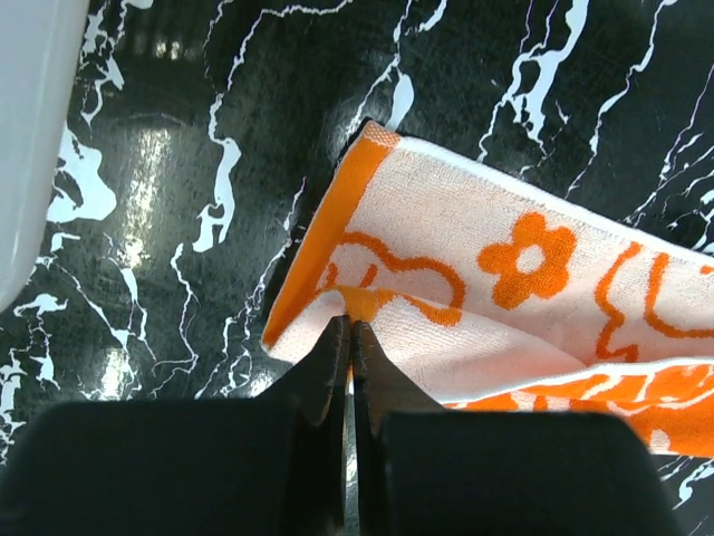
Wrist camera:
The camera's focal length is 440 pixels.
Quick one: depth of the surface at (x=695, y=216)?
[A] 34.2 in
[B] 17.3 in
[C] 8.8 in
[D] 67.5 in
C
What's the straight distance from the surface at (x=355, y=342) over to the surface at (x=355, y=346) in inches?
0.1 in
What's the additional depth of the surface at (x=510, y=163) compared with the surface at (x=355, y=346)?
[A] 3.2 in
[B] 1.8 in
A
